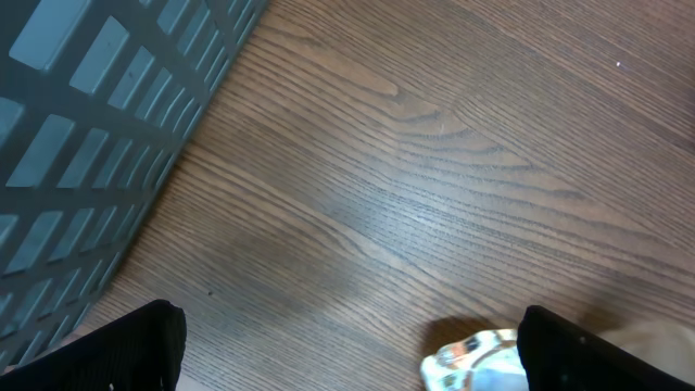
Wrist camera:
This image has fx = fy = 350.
closest between the surface at column 16, row 270 and the surface at column 470, row 165 - The surface at column 16, row 270
line length the surface at column 561, row 301 to the surface at column 470, row 165 - 14.2 cm
distance camera to the surface at column 474, row 165 - 29.8 cm
measured depth of the surface at column 380, row 364 - 28.7 cm
straight-line distance the surface at column 402, row 281 to the surface at column 474, row 165 - 11.5 cm
